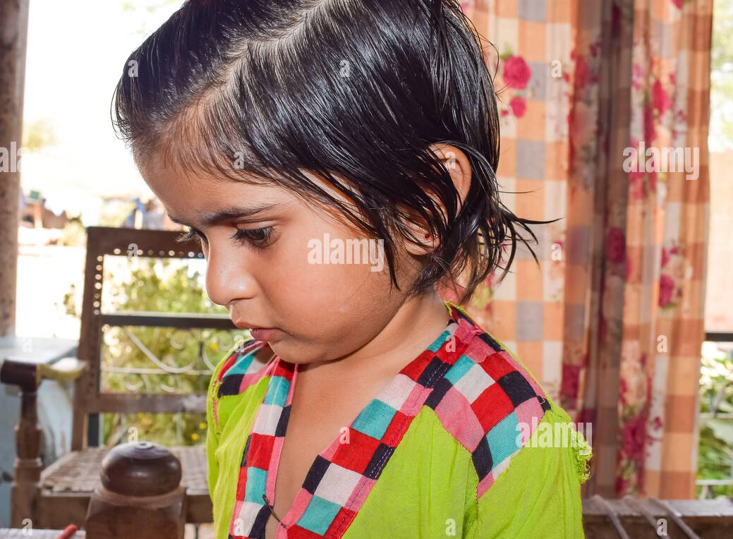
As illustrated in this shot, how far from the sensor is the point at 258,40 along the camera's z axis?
582 mm

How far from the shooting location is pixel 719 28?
2783 mm

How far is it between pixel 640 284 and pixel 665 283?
4.3 inches

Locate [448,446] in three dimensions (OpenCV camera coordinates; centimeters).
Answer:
(8, 17, 64)

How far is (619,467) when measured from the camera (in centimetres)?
237

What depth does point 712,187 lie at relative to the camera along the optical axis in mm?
2768

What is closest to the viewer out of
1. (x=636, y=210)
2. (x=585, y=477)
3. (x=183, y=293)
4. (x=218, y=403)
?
(x=585, y=477)

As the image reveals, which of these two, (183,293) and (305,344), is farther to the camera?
(183,293)

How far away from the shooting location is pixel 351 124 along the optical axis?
0.59 m

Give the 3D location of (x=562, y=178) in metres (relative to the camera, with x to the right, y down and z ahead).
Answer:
(0.67, -0.31, 2.26)

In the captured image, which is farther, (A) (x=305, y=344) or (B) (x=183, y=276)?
(B) (x=183, y=276)

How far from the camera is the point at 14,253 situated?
7.86 feet

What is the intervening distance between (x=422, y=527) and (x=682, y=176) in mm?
2089

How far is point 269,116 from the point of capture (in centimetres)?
57

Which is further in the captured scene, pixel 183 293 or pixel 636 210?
pixel 183 293

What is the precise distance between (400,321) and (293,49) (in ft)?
1.01

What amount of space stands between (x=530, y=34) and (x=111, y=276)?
1862 millimetres

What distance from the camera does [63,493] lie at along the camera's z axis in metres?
1.70

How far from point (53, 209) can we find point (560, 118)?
8.21ft

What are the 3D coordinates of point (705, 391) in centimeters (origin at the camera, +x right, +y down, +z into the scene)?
(150, 54, 294)

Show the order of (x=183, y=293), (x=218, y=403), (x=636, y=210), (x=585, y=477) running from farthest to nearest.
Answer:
(x=183, y=293), (x=636, y=210), (x=218, y=403), (x=585, y=477)

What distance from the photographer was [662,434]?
94.2 inches

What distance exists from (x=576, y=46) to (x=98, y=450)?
213 centimetres
